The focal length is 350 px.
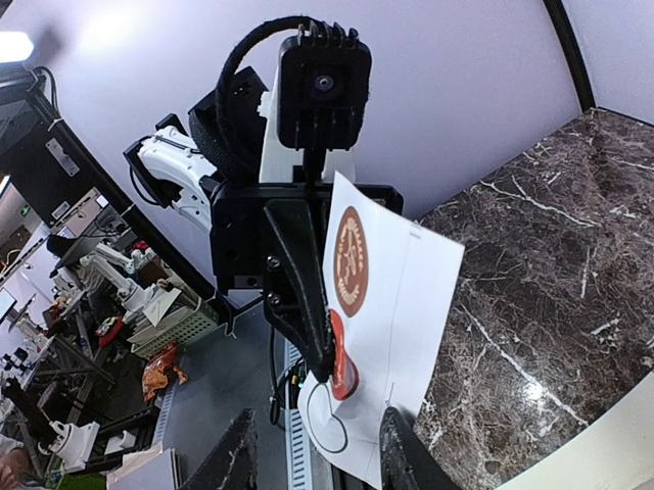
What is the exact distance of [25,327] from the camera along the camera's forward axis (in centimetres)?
223.6

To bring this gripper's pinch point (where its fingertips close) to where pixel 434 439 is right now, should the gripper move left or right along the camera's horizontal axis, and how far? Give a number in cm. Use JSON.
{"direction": "right", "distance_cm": 13.4}

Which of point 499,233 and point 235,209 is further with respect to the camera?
point 499,233

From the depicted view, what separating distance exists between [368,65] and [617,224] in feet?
1.561

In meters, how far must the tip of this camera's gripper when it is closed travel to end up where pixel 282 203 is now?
0.098

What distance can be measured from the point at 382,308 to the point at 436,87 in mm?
647

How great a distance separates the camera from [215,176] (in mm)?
318

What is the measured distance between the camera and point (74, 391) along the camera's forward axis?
8.189 ft

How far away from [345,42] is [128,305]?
4.413ft

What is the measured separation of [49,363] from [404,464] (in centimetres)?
349.1

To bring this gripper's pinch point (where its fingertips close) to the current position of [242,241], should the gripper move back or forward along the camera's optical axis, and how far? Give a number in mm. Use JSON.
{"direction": "forward", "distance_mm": 84}

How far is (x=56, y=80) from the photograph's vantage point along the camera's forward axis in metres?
0.526

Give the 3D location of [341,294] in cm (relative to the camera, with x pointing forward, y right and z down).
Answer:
(11.5, 0.8, 1.6)

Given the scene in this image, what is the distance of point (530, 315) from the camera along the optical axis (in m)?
0.382

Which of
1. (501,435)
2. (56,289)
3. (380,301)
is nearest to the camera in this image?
(380,301)

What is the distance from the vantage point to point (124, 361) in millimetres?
2970

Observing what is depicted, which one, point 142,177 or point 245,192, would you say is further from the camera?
point 142,177

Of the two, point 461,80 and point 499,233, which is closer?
point 499,233

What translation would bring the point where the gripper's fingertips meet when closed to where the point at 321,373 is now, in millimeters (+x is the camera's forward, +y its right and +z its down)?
(23, 1, -7)

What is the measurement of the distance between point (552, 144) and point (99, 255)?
141.2 centimetres

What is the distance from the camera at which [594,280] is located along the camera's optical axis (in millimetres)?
349

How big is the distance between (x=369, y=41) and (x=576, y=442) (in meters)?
0.669

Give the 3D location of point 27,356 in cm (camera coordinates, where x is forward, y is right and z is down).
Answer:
(233.9, -266.6, 101.8)

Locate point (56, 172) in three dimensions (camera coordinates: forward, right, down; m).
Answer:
(0.677, -0.634, -0.180)

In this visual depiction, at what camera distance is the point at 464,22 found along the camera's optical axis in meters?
0.545

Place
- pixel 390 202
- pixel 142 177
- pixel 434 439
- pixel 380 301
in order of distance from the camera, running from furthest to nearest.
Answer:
pixel 142 177 > pixel 434 439 > pixel 390 202 > pixel 380 301

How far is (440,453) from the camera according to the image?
0.325 meters
